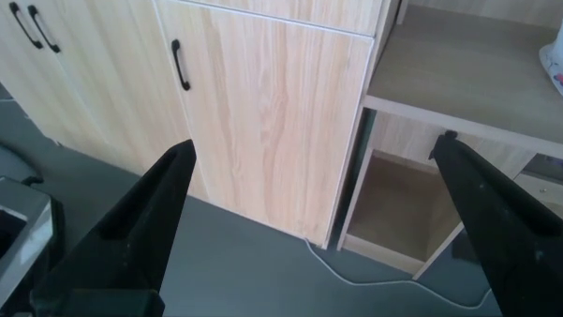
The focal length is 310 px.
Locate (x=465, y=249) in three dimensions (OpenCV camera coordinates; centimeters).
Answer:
(65.0, 32.1, 107.5)

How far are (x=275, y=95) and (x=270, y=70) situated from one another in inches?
2.27

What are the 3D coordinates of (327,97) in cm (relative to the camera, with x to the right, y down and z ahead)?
(9.1, -12.1, 61.2)

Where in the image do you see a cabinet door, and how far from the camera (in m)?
(265,109), 0.699 m

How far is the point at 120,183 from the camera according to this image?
1300 mm

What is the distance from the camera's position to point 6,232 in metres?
1.03

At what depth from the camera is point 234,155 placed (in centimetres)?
86.6

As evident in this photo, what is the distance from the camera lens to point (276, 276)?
104.0cm

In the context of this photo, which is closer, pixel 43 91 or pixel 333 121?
pixel 333 121

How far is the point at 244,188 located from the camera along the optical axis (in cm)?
96.4

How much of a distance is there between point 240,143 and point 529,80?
25.72 inches

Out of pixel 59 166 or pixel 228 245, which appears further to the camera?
pixel 59 166

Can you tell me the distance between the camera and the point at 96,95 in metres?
0.94

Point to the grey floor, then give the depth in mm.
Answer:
(238,259), 1075 mm

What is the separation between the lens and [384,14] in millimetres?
482

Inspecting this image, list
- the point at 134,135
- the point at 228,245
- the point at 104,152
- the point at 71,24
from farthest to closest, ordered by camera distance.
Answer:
the point at 104,152
the point at 228,245
the point at 134,135
the point at 71,24

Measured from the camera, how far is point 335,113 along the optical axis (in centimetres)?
63.2

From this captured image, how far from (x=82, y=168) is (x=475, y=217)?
156.4cm

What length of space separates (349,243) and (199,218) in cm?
56.7
